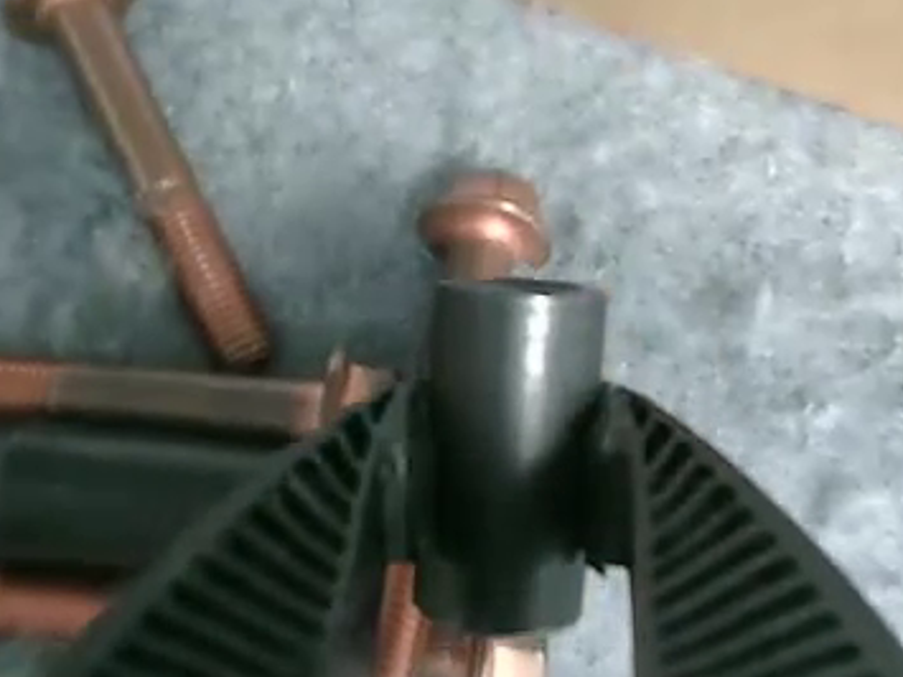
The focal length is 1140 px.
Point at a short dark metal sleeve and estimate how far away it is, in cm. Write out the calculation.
Location: (515, 344)
Opposite edges: (487, 635), (517, 280)
Span in the image = √((517 - 487)² + (635 - 280)²) = 356 px
True span ≈ 3.7 cm
Depth = focal length × true span / span in the image = 1140 × 3.7 / 356 = 11.8 cm
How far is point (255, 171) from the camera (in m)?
0.186
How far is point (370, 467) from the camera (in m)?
0.107
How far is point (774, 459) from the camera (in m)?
0.180
